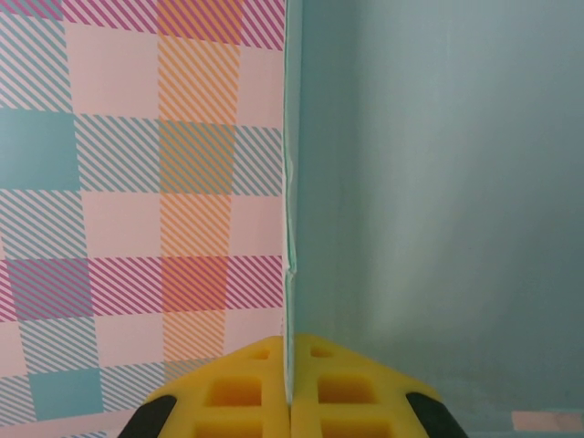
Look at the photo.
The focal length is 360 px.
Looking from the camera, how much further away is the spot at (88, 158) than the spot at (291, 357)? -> 32.3 centimetres.
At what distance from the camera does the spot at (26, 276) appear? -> 43.2 centimetres.
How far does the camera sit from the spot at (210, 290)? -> 50.2 centimetres.
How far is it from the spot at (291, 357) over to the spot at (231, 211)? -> 39.7 centimetres.
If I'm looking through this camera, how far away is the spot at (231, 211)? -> 46.6 centimetres.
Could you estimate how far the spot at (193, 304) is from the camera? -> 50.4 centimetres.
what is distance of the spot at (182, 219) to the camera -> 45.4 centimetres.
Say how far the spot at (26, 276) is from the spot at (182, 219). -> 19.9 centimetres.
